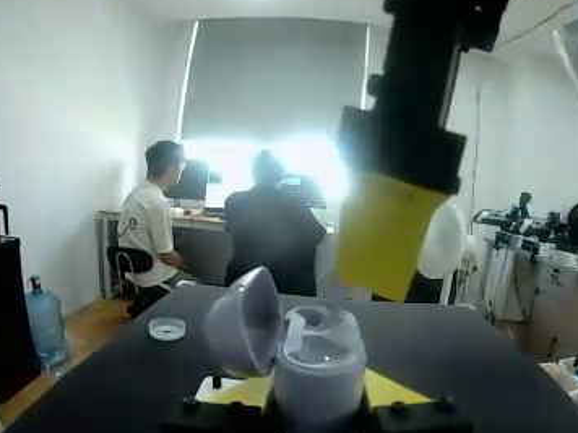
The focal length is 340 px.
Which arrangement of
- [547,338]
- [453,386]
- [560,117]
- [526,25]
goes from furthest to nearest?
[560,117], [526,25], [547,338], [453,386]

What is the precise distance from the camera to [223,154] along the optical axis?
9.463 feet

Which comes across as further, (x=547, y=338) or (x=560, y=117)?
(x=560, y=117)

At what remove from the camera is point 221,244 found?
2.680m

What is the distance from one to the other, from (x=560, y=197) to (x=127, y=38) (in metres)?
4.082

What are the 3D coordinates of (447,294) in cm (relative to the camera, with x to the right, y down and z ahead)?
(69.2, 33.6, 135.6)

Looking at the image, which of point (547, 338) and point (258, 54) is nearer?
point (547, 338)

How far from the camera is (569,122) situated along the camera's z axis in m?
2.411

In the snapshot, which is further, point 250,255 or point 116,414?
point 250,255

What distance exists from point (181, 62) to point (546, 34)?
326.8 cm

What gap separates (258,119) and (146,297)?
5.746 ft

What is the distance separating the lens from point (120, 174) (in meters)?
2.525

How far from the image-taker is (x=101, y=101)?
7.105ft

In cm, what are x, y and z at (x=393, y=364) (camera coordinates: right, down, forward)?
(15.0, 21.3, 44.5)

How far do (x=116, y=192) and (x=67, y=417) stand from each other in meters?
2.532

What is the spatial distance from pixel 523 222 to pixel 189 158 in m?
2.529

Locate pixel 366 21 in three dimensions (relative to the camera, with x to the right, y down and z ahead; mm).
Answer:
(646, -1750, 2637)

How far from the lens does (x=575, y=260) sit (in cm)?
138.7

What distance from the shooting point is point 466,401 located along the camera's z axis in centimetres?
33.6

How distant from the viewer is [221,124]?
2871 millimetres

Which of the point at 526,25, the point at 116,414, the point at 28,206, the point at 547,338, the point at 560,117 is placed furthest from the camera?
the point at 560,117

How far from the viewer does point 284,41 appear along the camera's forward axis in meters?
2.746

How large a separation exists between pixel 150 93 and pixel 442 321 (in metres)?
2.987
